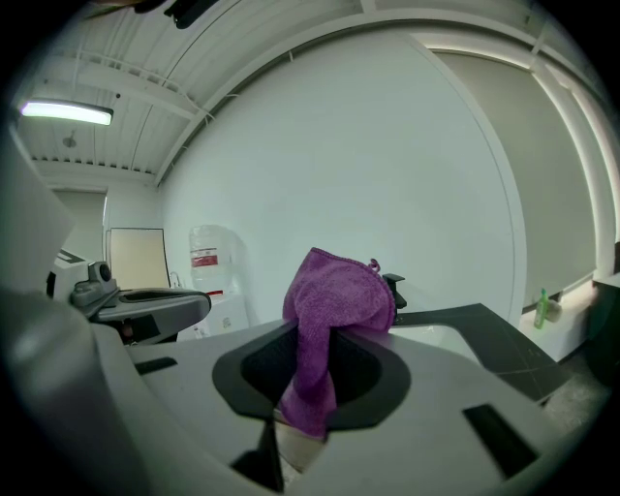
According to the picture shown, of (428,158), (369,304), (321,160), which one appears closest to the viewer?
(369,304)

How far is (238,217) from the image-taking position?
914mm

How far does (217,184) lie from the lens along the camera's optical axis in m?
1.03

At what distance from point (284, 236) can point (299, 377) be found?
2.313 feet

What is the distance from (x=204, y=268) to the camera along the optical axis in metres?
0.79

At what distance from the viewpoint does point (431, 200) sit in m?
0.46

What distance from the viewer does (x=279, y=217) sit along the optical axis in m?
0.77

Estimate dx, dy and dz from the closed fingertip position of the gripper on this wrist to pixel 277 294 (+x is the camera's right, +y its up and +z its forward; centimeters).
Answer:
(-18.5, -22.1, 69.9)

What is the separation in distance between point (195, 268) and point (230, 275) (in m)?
0.24

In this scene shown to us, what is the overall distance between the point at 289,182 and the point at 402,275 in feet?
2.29

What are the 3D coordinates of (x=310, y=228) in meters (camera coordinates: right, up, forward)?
(-0.002, 0.092, 0.694)

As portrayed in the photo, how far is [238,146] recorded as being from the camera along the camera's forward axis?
0.91 meters

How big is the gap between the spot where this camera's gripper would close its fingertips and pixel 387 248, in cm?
54.7

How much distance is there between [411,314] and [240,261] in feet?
3.29

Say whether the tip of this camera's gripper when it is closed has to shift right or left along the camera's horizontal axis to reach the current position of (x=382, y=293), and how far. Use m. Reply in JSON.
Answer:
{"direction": "right", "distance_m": 0.055}

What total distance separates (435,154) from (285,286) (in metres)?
0.94

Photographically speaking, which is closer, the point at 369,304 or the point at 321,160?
the point at 369,304

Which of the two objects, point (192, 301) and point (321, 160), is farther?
point (321, 160)

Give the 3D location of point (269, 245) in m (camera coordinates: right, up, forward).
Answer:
(-0.233, 0.010, 0.811)

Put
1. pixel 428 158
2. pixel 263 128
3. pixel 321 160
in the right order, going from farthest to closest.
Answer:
pixel 263 128
pixel 321 160
pixel 428 158

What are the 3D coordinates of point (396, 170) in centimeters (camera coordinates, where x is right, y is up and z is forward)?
(34.6, 31.2, 50.1)

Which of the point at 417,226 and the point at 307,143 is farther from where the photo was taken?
the point at 307,143

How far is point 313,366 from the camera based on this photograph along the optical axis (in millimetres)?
88

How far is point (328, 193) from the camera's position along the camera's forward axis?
0.64 metres

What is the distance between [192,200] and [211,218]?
0.52 m

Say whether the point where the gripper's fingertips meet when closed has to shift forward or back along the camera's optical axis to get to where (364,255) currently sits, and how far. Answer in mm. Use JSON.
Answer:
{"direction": "forward", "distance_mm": 487}

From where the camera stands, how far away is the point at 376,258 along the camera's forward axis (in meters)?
0.57
